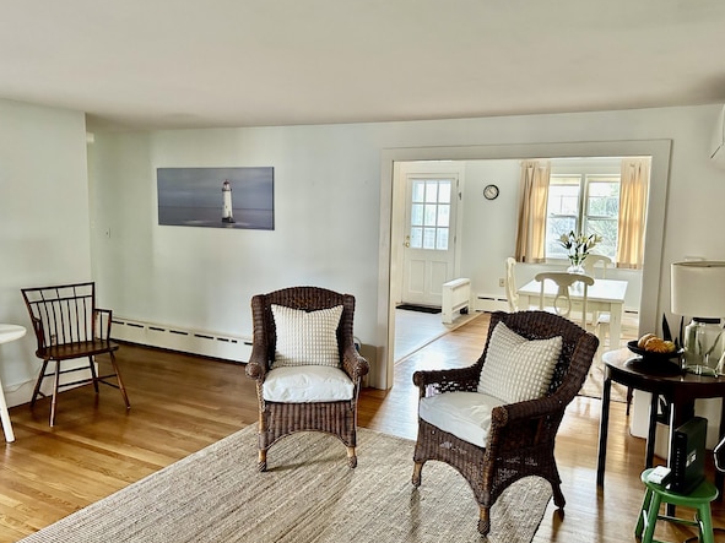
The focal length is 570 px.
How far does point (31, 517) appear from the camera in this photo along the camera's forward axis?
2.65m

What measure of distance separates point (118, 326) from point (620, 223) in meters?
6.09

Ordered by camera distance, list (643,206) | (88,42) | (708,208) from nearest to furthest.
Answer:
1. (88,42)
2. (708,208)
3. (643,206)

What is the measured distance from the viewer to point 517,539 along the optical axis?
258 centimetres

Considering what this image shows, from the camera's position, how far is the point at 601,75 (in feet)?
8.94

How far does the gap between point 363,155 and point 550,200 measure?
13.0 feet

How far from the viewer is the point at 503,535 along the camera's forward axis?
8.57ft

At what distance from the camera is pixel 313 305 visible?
3.71m

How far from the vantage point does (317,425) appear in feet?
10.5

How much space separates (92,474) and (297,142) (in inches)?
118

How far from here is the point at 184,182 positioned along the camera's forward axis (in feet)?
17.9

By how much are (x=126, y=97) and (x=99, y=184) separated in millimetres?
2661

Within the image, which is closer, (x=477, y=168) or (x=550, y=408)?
(x=550, y=408)

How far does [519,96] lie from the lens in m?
3.27

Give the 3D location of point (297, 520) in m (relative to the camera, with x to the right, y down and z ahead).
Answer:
(-0.31, 1.18, 2.70)

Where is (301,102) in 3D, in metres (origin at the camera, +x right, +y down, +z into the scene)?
(-0.39, -1.09, 3.63)

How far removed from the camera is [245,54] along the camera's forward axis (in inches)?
96.9

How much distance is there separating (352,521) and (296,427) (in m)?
0.66

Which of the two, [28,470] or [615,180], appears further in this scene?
[615,180]

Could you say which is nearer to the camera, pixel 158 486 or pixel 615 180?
pixel 158 486

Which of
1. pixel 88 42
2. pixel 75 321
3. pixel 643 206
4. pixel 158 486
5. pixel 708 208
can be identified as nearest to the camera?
pixel 88 42

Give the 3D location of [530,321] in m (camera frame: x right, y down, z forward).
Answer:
(0.90, 0.27, 3.06)

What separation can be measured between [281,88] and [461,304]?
5.18 m
